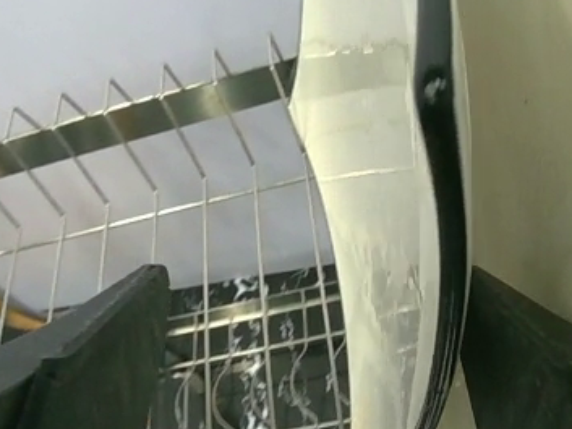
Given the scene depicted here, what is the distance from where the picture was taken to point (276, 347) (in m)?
0.64

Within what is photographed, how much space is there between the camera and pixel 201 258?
0.68 m

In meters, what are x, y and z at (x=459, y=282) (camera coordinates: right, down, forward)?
(0.030, 0.012, 0.107)

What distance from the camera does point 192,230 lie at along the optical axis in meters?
0.64

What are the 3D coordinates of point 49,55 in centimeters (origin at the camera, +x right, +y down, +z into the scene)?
(-16.4, -11.0, 44.4)

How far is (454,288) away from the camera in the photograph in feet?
0.35

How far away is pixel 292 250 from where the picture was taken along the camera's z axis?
665 mm

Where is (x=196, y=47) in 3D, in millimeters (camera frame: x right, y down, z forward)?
(-61, -115, 438)

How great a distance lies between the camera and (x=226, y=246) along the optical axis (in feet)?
2.16

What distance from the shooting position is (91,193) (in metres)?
0.58

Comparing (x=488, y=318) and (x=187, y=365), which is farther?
(x=187, y=365)

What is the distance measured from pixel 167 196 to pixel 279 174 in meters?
0.11

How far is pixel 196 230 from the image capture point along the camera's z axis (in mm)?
636

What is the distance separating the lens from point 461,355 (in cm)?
13.6

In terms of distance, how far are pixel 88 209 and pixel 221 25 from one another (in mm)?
262

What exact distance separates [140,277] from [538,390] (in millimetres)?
83

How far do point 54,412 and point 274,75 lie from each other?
10.49 inches

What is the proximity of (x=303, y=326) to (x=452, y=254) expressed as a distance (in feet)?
1.81

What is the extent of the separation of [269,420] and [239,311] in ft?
0.36
